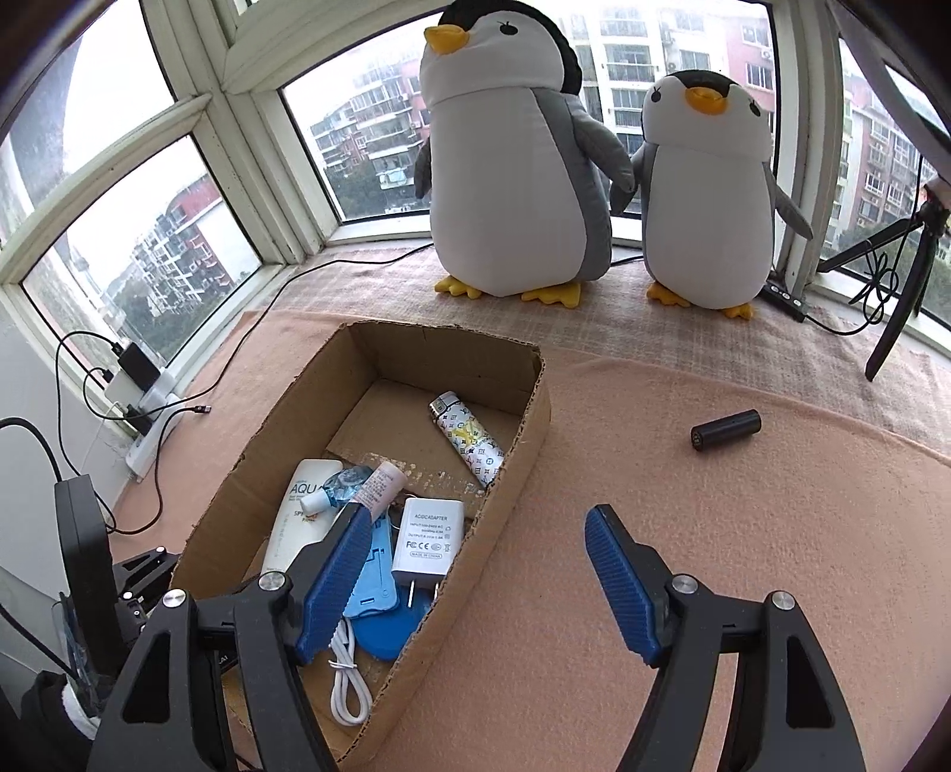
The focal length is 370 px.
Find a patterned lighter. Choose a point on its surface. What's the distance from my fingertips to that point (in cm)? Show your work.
Where the fingertips would meet: at (480, 513), depth: about 12.9 cm
Patterned lighter: at (470, 443), depth: about 22.9 cm
Forward = object depth - fingertip depth = 22.9 - 12.9 = 10.0 cm
Right of the fingertips: about -0.5 cm
Down from the fingertips: about -1.7 cm
Straight-line distance = sqrt(forward^2 + right^2 + down^2) = sqrt(10.0^2 + (-0.5)^2 + (-1.7)^2) = 10.2 cm
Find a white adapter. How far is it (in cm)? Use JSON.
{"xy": [425, 535], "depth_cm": 18.3}
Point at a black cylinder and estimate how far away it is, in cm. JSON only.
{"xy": [726, 431], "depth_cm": 19.5}
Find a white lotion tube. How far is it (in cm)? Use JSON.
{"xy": [301, 517], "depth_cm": 21.0}
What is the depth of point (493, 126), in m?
0.218
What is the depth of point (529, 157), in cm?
23.1
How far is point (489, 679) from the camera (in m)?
0.159
